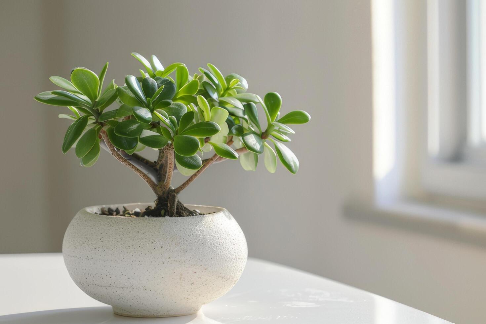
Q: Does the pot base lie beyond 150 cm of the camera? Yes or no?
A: no
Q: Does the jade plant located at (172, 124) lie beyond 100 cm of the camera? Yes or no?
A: no
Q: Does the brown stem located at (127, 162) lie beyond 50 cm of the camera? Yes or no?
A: yes
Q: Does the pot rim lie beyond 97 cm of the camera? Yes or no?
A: no
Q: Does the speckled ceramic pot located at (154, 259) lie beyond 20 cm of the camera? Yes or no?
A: yes
